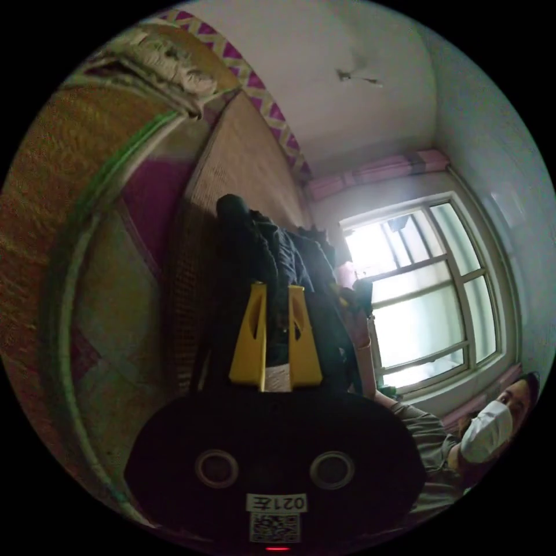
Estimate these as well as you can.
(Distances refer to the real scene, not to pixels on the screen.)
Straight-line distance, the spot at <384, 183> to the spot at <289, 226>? ~141.5 centimeters
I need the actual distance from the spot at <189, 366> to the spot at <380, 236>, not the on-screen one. ~177.1 centimeters
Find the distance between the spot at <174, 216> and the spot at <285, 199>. ~62.5 centimeters
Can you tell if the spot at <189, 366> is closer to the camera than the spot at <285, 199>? yes
